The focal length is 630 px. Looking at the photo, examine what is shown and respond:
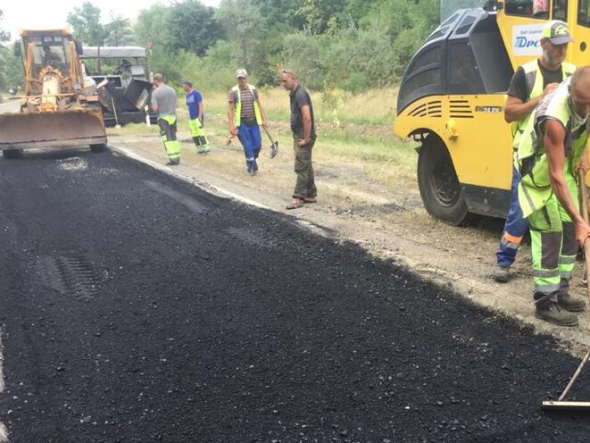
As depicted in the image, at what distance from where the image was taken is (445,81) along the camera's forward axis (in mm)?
6048

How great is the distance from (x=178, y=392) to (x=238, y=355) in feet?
1.49

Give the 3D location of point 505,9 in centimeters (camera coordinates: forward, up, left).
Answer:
(533, 183, -182)

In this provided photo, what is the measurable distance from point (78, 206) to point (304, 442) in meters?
6.38

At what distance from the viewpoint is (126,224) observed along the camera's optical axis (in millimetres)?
7101

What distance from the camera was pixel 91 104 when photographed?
17670 mm

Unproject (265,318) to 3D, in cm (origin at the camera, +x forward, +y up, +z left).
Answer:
(409, -62, 19)

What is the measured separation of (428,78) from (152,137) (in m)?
13.1

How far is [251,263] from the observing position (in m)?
5.38

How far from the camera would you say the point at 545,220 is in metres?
3.75

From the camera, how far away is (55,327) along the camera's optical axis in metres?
4.19

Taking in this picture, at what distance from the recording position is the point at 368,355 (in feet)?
11.3

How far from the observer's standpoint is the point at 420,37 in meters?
24.4

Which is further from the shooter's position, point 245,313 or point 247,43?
point 247,43

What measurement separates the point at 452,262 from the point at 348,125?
500 inches

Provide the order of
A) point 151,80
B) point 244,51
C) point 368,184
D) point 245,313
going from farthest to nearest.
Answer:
1. point 244,51
2. point 151,80
3. point 368,184
4. point 245,313

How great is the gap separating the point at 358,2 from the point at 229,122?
27.2 m

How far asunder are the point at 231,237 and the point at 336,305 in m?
2.30

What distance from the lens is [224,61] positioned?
4244cm

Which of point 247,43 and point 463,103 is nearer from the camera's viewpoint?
point 463,103

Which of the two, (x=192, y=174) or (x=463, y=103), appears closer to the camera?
(x=463, y=103)

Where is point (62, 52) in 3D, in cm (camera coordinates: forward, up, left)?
(1721, 445, 609)

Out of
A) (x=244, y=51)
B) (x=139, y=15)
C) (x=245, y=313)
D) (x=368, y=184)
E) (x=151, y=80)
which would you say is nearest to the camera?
(x=245, y=313)
